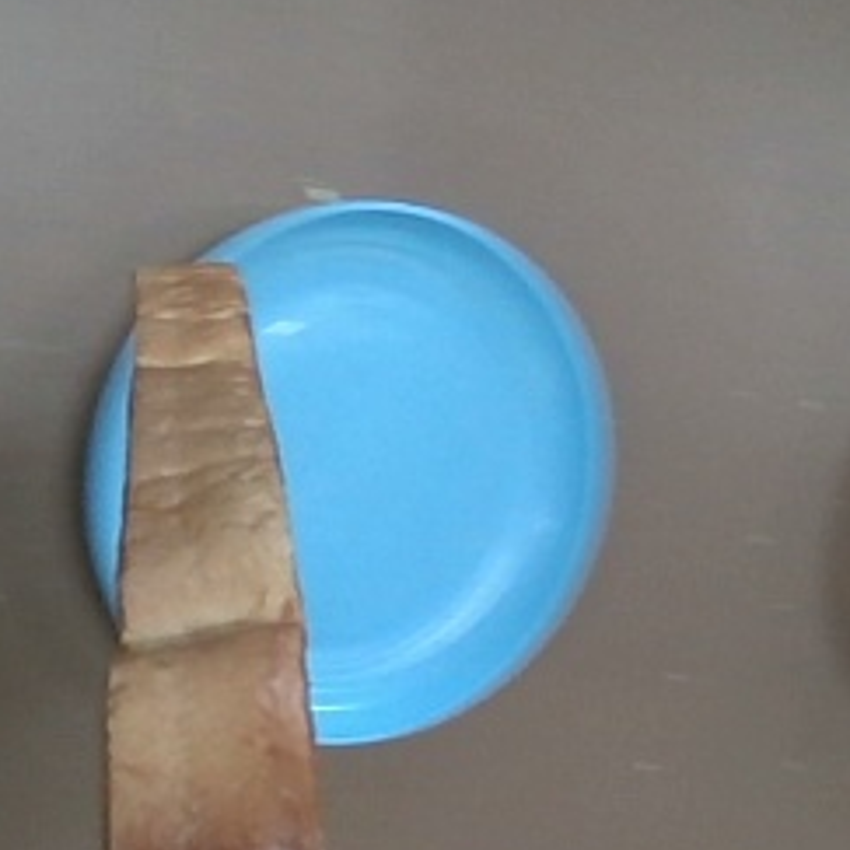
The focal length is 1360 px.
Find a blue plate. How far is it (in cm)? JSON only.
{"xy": [431, 372], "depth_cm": 51.1}
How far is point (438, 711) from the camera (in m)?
0.51
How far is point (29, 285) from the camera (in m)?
0.46
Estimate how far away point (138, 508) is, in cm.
15.1
